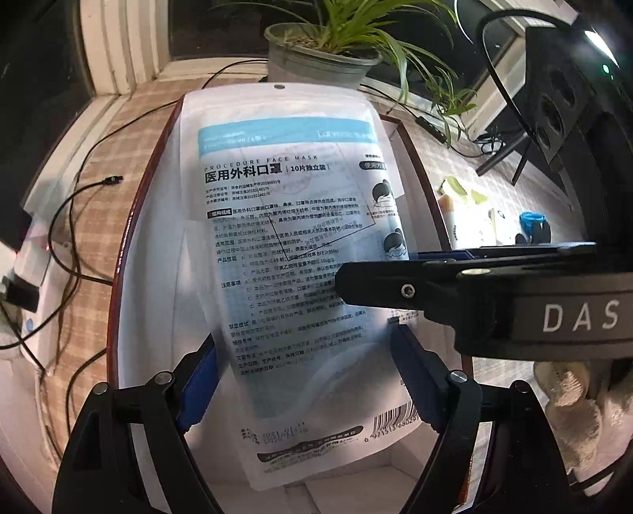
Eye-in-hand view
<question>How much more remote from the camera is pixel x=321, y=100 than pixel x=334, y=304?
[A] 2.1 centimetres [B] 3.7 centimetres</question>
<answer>[A]</answer>
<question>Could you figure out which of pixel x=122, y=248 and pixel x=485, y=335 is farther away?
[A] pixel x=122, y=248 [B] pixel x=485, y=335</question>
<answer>[A]</answer>
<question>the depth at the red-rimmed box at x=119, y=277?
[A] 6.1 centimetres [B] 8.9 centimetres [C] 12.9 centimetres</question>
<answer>[B]</answer>
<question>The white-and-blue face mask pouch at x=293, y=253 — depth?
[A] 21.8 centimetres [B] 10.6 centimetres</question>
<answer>[B]</answer>
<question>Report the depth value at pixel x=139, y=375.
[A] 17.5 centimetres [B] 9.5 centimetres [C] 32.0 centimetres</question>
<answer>[B]</answer>
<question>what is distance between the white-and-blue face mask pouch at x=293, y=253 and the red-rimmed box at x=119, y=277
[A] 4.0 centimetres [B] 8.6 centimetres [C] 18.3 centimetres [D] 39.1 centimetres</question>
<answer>[B]</answer>
